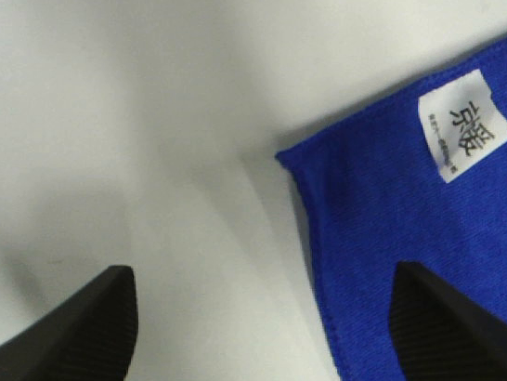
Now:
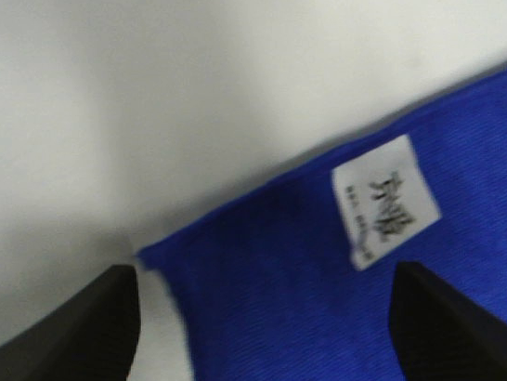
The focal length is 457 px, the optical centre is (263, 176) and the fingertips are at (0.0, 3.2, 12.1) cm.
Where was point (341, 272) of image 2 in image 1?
[425, 189]
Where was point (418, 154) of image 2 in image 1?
[491, 86]
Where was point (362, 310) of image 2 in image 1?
[443, 223]
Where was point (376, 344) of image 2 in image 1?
[456, 252]
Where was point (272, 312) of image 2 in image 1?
[369, 221]
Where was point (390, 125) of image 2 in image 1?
[466, 61]
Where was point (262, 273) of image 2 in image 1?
[362, 189]
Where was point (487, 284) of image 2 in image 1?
out of view
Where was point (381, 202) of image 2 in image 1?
[460, 126]
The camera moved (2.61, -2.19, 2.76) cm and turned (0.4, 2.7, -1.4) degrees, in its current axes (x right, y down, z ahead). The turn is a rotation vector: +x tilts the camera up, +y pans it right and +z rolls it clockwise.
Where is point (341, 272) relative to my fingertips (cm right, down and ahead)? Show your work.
Match in image 1: (425, 189)
Lens distortion: small
Corrected for the turn = (425, 189) rotated by (-0.4, -2.7, 1.4) degrees = (401, 196)
Parallax in y = 196 − 272 = -76 px
Pixels from centre = 196 − 176 = 20 px
Depth = (focal length × move down − pixels from centre × move ahead) ÷ parallax = (457 × (-2.19) − 20 × 2.76) ÷ (-76) = (-1000.83 − 55.2) ÷ (-76) = -1056.03 ÷ (-76) = 13.9 cm
Right of the camera = (x − centre x) × depth ÷ focal length = (341 − 263) × 13.9 ÷ 457 = 2.4 cm
Down from the camera = (y − centre y) × depth ÷ focal length = (272 − 176) × 13.9 ÷ 457 = 2.9 cm
From the fingertips = (right, down, depth) − fingertips = (2.4, 2.9, 13.9) − (0.0, 3.2, 12.1) = (2.4, -0.3, 1.8) cm
Is that point where the fingertips would close? no
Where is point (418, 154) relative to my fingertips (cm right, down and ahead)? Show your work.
Match in image 1: (491, 86)
Lens distortion: small
Corrected for the turn = (491, 86) rotated by (-0.4, -2.7, 1.4) degrees = (466, 96)
Parallax in y = 96 − 154 = -58 px
Pixels from centre = 96 − 176 = -80 px
Depth = (focal length × move down − pixels from centre × move ahead) ÷ parallax = (457 × (-2.19) − (-80) × 2.76) ÷ (-58) = (-1000.83 − (-220.8)) ÷ (-58) = -780.03 ÷ (-58) = 13.4 cm
Right of the camera = (x − centre x) × depth ÷ focal length = (418 − 263) × 13.4 ÷ 457 = 4.5 cm
Down from the camera = (y − centre y) × depth ÷ focal length = (154 − 176) × 13.4 ÷ 457 = -0.6 cm
From the fingertips = (right, down, depth) − fingertips = (4.5, -0.6, 13.4) − (0.0, 3.2, 12.1) = (4.5, -3.8, 1.3) cm
Is that point where the fingertips would close? no
